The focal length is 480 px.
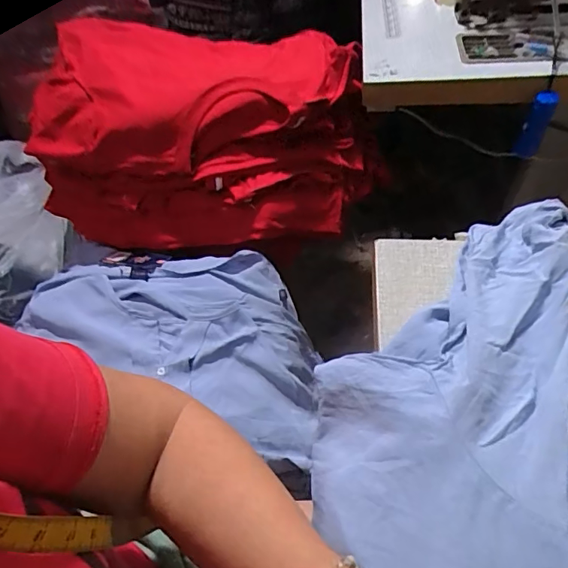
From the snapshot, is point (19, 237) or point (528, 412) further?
point (19, 237)

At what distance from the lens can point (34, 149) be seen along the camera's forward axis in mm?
746

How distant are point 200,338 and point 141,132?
308mm

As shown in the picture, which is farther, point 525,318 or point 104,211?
point 104,211

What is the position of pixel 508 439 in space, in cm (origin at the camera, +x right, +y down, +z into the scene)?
(14.5, 10.0, 30.9)

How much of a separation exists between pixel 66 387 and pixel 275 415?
394mm

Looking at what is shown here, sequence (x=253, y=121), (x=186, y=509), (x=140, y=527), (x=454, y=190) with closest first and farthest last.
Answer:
1. (x=186, y=509)
2. (x=140, y=527)
3. (x=253, y=121)
4. (x=454, y=190)

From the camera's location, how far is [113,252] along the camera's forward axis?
0.794 m

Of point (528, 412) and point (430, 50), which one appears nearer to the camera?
point (528, 412)

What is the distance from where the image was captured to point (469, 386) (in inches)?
12.59

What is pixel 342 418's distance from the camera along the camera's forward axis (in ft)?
1.172

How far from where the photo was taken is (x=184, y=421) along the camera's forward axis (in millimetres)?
339

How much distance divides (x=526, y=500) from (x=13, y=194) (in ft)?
4.099

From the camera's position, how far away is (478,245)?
0.431 metres

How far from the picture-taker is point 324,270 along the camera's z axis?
4.175 ft

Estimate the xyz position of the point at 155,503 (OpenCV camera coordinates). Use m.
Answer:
(-0.084, 0.145, 0.316)

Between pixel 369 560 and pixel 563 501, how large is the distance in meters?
0.117

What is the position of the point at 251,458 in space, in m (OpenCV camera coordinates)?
(-0.022, 0.116, 0.319)

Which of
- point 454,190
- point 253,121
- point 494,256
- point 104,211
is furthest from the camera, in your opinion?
point 454,190

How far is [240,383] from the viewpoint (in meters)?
0.642

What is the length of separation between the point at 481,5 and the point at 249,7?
1.467ft

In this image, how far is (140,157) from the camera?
0.706 meters

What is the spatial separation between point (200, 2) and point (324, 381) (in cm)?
87.0
